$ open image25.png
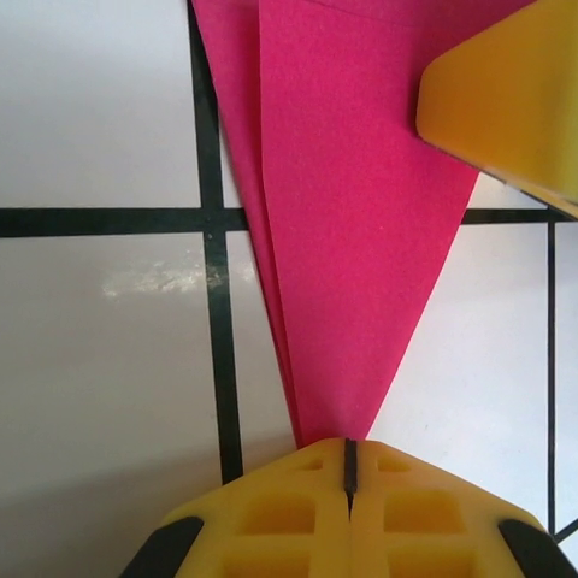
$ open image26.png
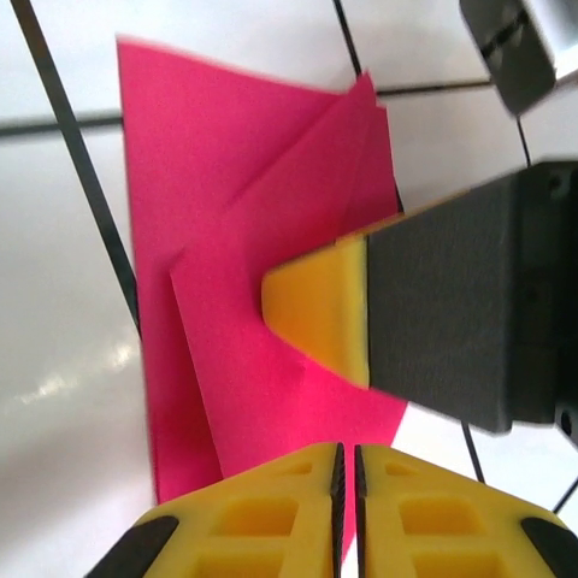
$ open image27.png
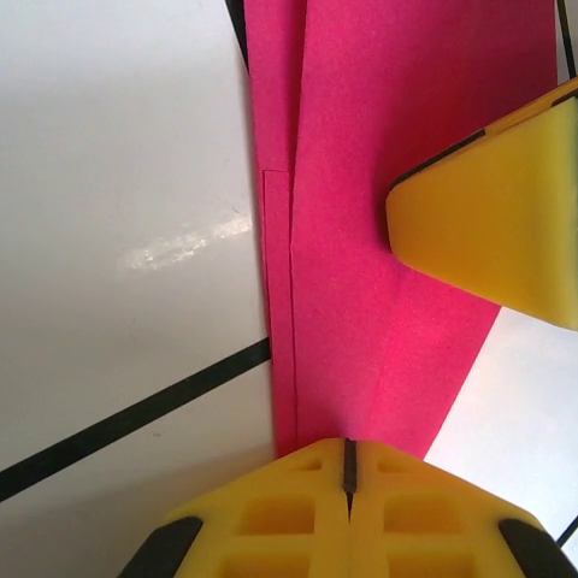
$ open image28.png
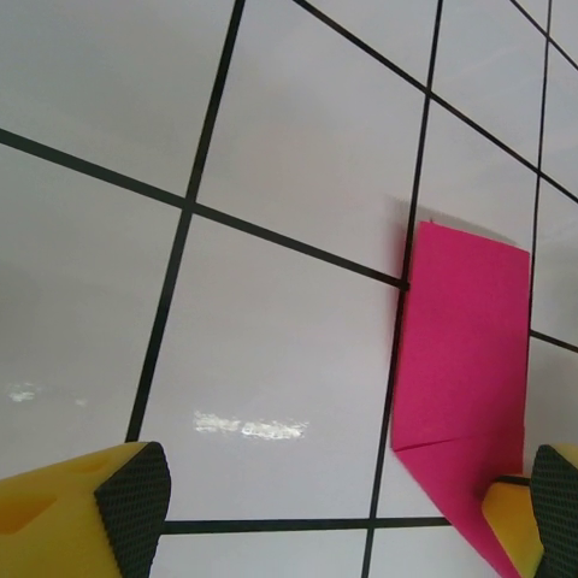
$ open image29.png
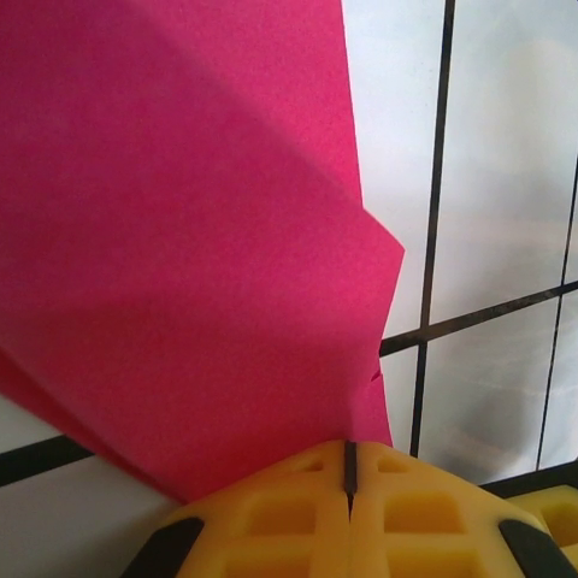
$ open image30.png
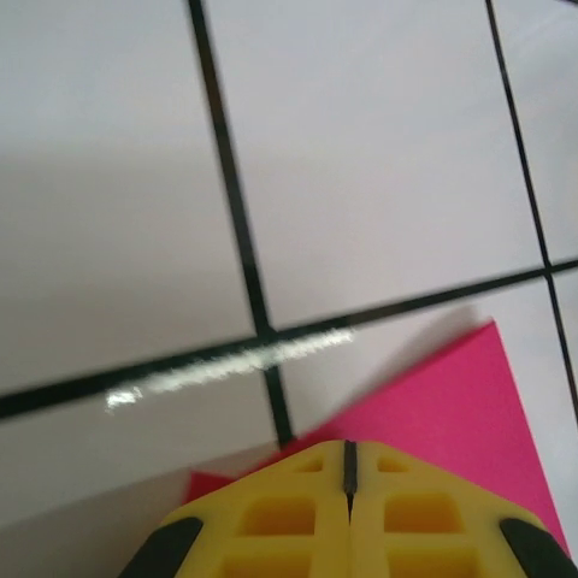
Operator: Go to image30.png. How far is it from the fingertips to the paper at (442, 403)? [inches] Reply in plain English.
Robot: It measures 1.3 inches.
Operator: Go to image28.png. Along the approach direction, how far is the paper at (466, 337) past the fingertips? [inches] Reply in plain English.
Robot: Roughly 5.2 inches.
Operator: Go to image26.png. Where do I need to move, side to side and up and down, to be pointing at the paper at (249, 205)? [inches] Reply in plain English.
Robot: The move is 1.1 inches to the left and 1.3 inches up.
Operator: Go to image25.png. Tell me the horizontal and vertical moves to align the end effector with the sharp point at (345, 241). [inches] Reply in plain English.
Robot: 0.0 inches to the left and 1.6 inches up to line up with the sharp point at (345, 241).
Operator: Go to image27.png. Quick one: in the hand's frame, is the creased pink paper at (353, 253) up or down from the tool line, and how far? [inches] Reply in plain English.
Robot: It's 1.4 inches up.
